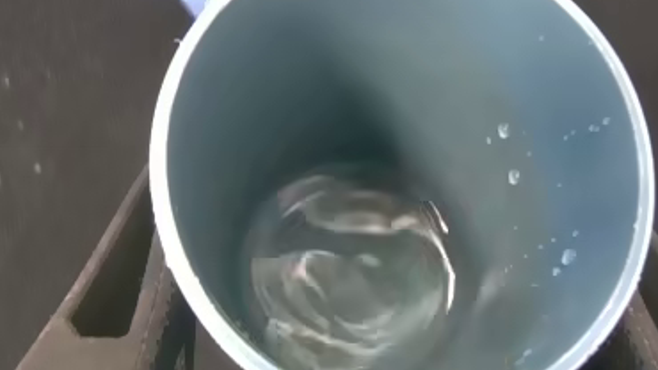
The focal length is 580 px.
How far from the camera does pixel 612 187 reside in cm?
9.3

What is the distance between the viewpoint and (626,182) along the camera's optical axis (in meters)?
0.089

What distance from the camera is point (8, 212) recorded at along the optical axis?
20.8 cm

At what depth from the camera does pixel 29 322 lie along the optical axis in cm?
19.5

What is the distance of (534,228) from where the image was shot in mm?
115

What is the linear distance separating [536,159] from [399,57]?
35 millimetres

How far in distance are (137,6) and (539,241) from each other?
0.197 metres

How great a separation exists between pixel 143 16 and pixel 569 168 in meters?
0.194

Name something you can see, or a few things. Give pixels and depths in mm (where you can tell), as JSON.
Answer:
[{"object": "little clear water", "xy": [353, 278]}, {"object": "green cup", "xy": [568, 91], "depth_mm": 101}]

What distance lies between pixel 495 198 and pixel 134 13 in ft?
0.583

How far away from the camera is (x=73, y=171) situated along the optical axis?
0.215 meters

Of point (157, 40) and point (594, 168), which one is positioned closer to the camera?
point (594, 168)

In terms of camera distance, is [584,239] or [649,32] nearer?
[584,239]

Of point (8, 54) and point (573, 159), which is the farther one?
point (8, 54)

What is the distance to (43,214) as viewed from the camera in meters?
0.208

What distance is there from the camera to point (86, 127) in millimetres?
221

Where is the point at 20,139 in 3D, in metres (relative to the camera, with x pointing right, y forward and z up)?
(-0.117, 0.218, 0.017)

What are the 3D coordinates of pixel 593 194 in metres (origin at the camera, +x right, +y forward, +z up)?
(0.045, 0.098, -0.002)
